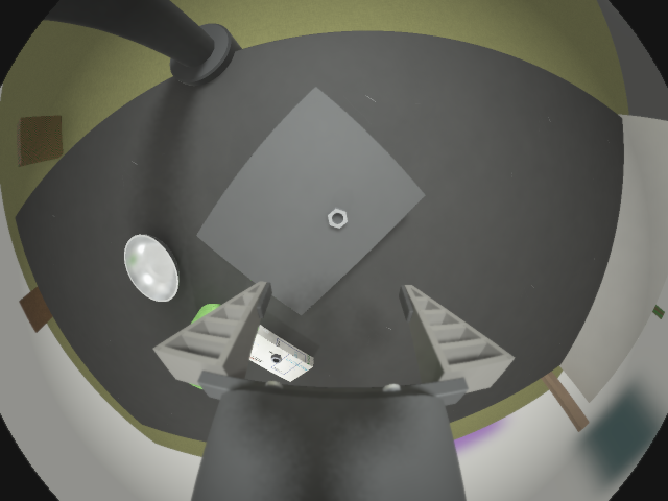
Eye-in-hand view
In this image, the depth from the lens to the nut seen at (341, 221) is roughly 0.204 meters.
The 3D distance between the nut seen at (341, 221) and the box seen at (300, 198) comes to 0.042 meters.
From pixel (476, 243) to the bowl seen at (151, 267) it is 0.522 meters.
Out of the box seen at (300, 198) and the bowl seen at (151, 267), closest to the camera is the box.
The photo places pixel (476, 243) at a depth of 0.316 meters.
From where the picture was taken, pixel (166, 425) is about 0.547 meters away.
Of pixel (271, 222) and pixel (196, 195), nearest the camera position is pixel (271, 222).
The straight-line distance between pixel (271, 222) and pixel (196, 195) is 0.146 meters.
